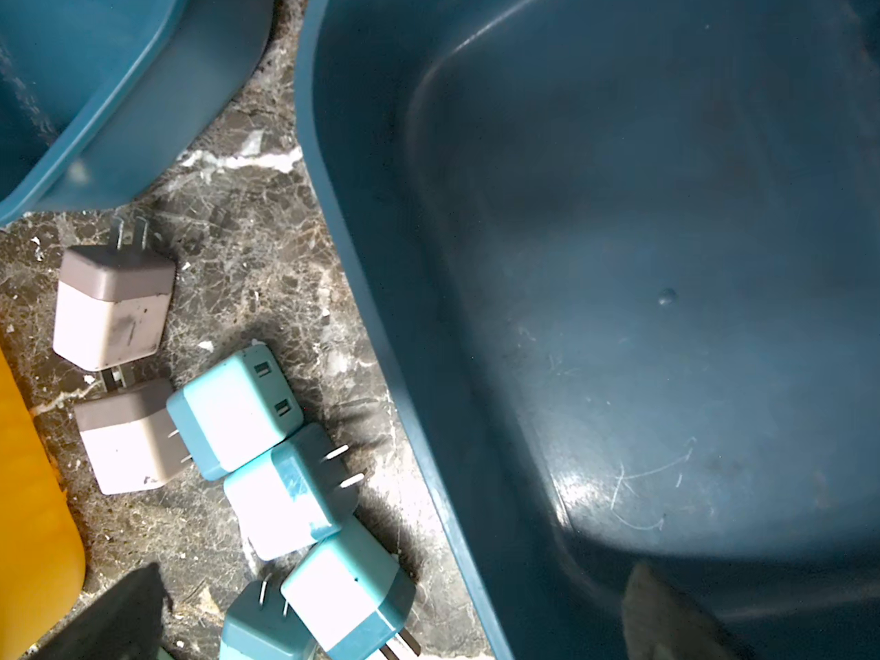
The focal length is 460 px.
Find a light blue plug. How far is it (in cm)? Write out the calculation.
Pixel: (235, 410)
Opposite edges: (184, 442), (286, 380)
Apparent size = √((286 - 184)² + (442 - 380)²) = 119 px
Physical size ≈ 5.0 cm
Distance from the camera = focal length × physical size / apparent size = 460 × 5.0 / 119 = 19.3 cm
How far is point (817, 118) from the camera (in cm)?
14.2
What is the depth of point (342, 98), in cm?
13.9
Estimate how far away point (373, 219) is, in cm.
14.3
